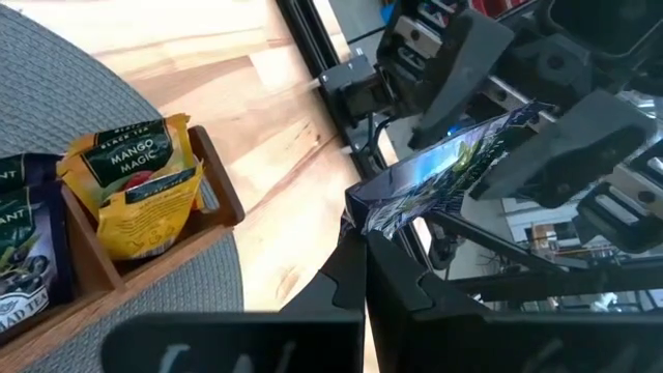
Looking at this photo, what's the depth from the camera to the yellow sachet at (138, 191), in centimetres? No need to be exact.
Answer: 17
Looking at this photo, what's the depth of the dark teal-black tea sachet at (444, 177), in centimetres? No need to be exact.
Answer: 13
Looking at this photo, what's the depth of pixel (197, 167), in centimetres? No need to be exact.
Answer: 20
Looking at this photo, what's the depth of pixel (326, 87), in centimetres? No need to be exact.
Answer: 47
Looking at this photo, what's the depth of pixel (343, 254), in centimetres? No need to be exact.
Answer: 9
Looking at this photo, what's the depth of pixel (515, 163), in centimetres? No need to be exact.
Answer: 13
